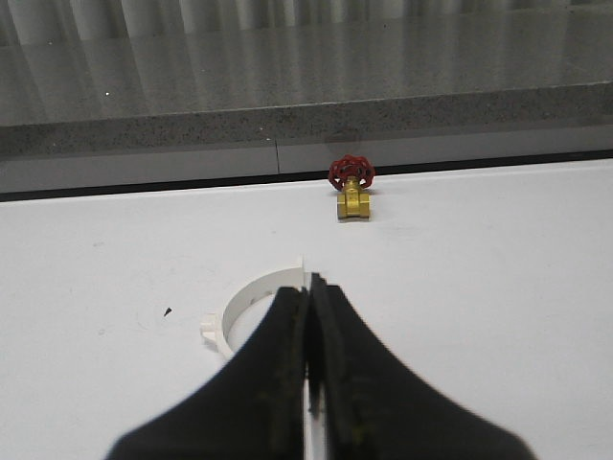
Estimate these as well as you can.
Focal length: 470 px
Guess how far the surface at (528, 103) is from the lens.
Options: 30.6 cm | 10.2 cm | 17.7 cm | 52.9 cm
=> 52.9 cm
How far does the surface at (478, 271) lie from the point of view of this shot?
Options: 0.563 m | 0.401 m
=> 0.401 m
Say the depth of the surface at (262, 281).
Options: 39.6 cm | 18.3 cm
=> 39.6 cm
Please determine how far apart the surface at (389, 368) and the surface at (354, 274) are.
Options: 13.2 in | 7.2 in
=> 13.2 in
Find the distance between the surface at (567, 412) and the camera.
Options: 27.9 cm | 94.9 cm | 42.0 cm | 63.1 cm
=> 27.9 cm
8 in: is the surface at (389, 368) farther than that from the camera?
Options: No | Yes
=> No
